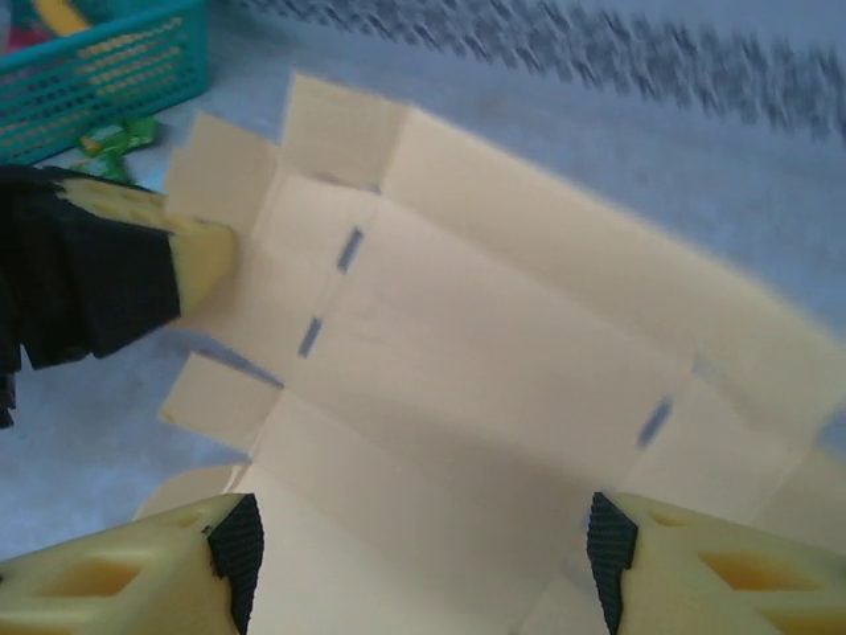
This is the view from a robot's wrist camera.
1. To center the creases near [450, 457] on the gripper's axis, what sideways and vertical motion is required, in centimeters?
Shift 1.1 centimetres to the right and 7.8 centimetres down.
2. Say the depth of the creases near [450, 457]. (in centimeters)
Looks like 22.5 centimetres.
